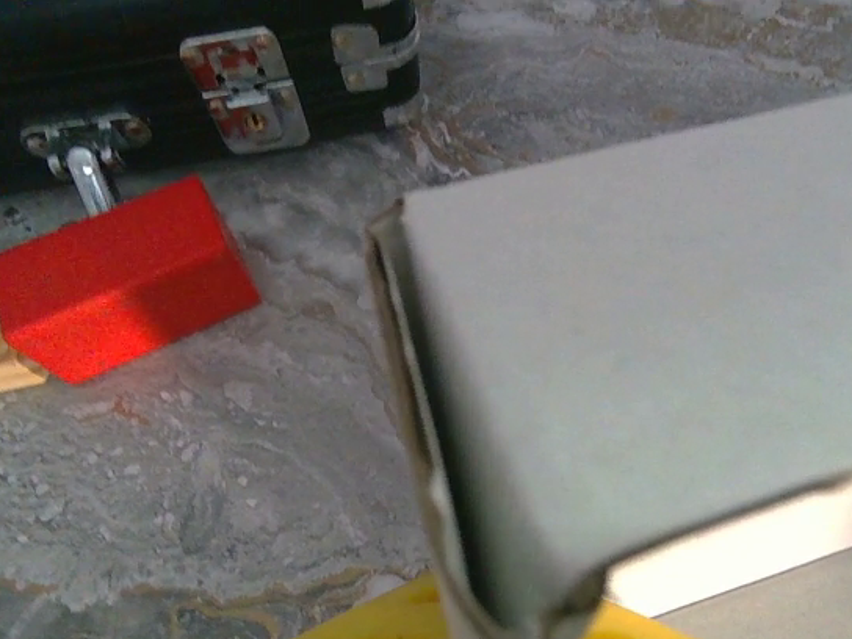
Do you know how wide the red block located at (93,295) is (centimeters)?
That'd be about 3.9 cm.
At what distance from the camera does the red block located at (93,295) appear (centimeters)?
Roughly 15.8 cm from the viewpoint.
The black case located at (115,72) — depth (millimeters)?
That's 169 mm.
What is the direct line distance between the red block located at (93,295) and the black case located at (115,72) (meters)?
The distance is about 0.064 m.
